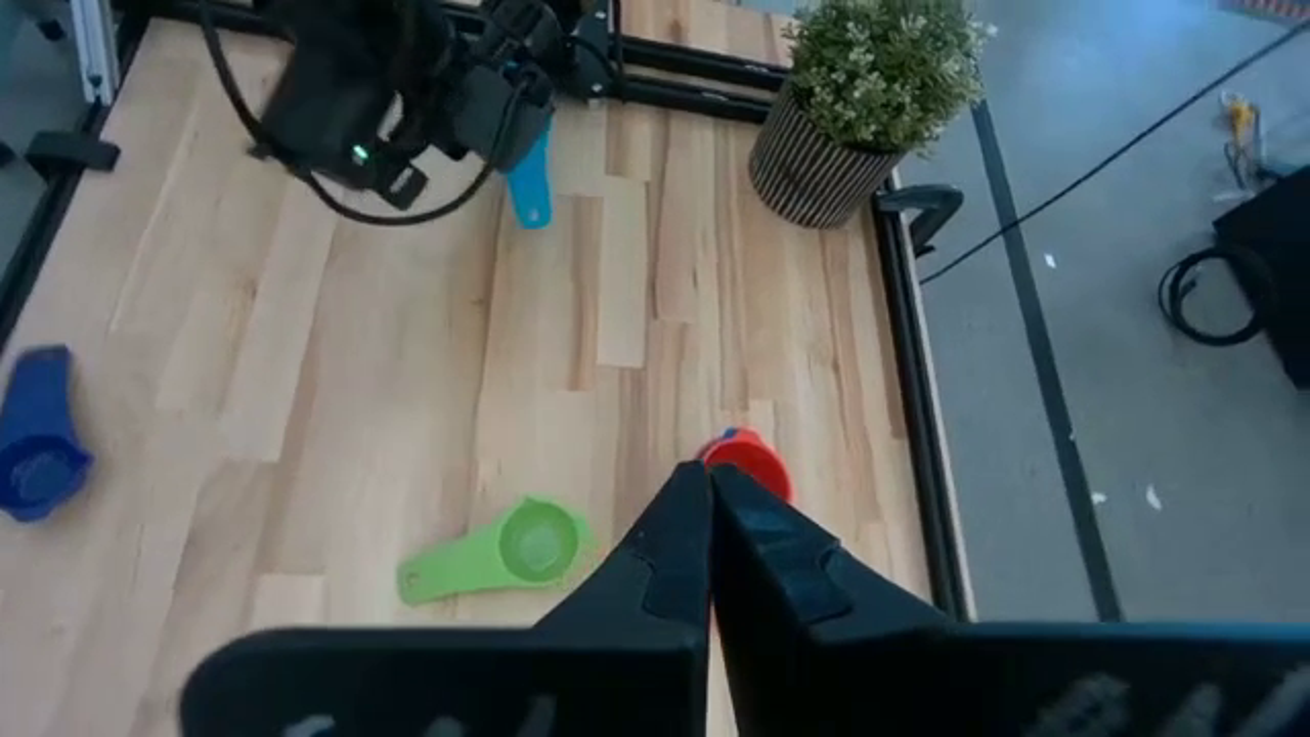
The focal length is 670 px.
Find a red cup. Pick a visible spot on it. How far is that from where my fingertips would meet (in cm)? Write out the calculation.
Where the fingertips would meet: at (715, 486), depth ≈ 10.9 cm
Red cup: at (739, 441), depth ≈ 50.6 cm
Ahead = object depth - fingertip depth = 50.6 - 10.9 = 39.7 cm
Right of the fingertips ≈ 5.7 cm
Down from the fingertips ≈ 3.3 cm
Distance = √(ahead² + right² + down²) = √(39.7² + 5.7² + 3.3²) = 40.2 cm
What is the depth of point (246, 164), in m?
0.572
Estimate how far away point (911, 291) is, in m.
0.677
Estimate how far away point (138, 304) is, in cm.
50.5
